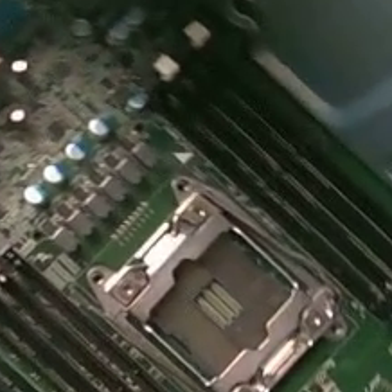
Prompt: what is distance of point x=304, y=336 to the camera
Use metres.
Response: Approximately 0.321 metres.

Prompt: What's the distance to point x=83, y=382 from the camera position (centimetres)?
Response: Approximately 30.1 centimetres.

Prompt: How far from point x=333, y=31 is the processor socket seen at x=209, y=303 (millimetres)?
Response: Approximately 123 millimetres.

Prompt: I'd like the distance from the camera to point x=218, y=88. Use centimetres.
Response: Approximately 33.1 centimetres.

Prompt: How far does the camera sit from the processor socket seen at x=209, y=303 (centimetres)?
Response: Approximately 31.9 centimetres.

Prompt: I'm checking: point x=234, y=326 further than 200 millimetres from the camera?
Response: Yes.

